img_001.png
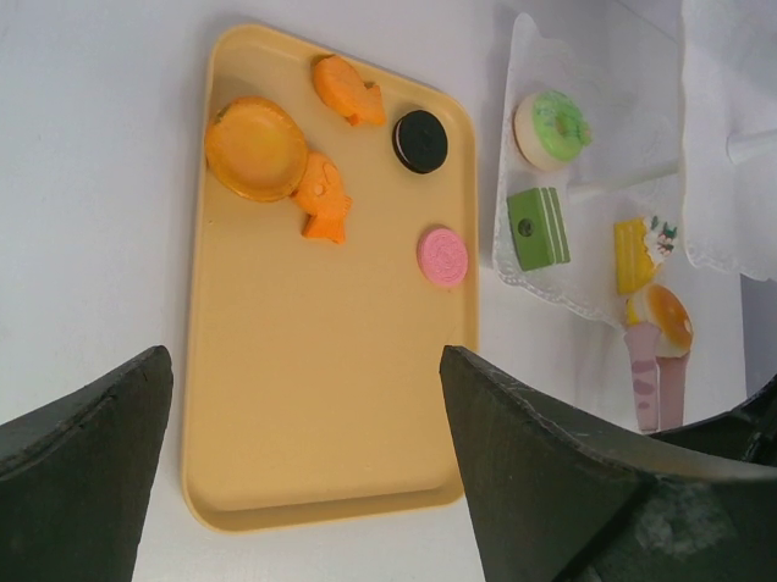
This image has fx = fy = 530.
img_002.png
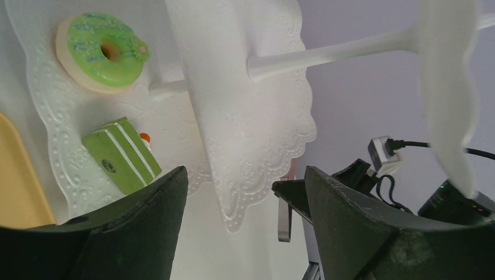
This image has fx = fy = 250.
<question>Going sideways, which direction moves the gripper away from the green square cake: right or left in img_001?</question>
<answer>left</answer>
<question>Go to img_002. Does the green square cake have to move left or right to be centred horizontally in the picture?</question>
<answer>right</answer>
